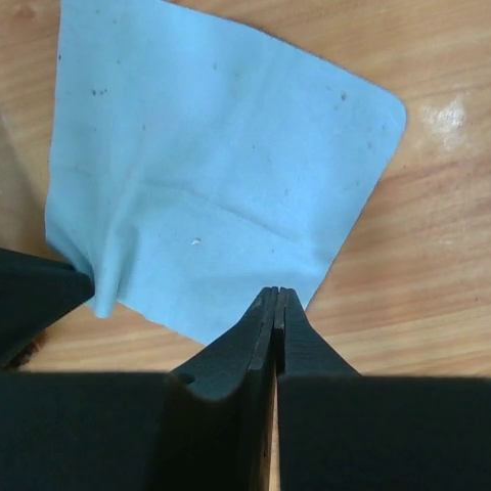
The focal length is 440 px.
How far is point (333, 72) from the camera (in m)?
0.158
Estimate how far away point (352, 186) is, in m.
0.170
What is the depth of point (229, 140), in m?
0.173
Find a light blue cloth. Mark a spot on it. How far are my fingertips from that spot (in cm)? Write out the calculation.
Where the fingertips would meet: at (279, 301), depth ~ 14.9 cm
Light blue cloth: at (223, 145), depth ~ 17.4 cm
Ahead = object depth - fingertip depth = 17.4 - 14.9 = 2.5 cm
Right of the fingertips ~ -2.3 cm
Down from the fingertips ~ -5.8 cm
Straight-line distance = sqrt(ahead**2 + right**2 + down**2) = sqrt(2.5**2 + (-2.3)**2 + (-5.8)**2) = 6.7 cm
